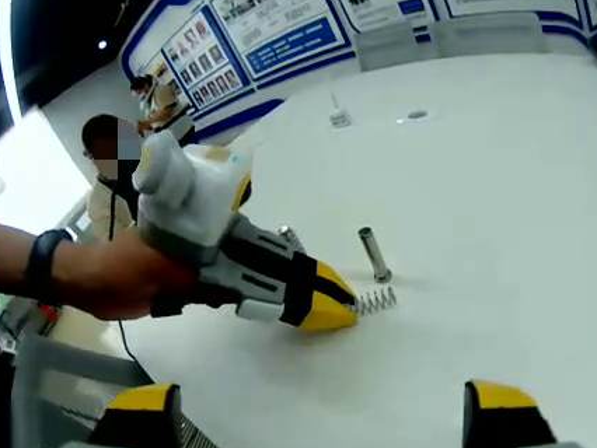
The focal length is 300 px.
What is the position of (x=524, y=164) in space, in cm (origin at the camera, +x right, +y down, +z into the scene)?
(27.6, -8.1, 28.1)

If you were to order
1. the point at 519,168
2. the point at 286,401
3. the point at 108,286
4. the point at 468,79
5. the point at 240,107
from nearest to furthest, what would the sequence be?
1. the point at 108,286
2. the point at 286,401
3. the point at 519,168
4. the point at 468,79
5. the point at 240,107

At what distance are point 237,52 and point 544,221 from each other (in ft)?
10.306

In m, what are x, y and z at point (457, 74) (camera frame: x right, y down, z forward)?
(0.418, -0.419, 0.643)

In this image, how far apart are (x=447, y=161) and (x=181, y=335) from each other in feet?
1.362

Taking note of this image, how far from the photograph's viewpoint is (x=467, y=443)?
6.5 centimetres

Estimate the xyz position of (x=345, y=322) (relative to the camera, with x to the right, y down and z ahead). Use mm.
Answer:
(38, 80, 228)

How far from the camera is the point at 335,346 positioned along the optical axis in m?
0.227

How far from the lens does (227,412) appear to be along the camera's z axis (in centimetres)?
21.8

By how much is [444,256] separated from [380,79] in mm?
834

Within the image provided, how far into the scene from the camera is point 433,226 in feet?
0.919

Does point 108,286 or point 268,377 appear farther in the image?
point 268,377

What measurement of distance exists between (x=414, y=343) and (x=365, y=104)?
0.650 m

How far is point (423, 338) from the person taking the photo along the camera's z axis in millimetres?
196

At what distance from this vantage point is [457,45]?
2.649 feet

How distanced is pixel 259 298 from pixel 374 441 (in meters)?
0.127

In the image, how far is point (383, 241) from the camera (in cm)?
29.8

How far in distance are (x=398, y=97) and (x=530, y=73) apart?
0.371 meters

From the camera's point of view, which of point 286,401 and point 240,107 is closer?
point 286,401

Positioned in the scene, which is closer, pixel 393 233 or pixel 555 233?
pixel 555 233

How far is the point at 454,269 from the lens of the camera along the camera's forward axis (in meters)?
0.229

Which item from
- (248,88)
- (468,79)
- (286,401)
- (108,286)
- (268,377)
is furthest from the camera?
(248,88)

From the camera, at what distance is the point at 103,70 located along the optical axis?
345.7cm
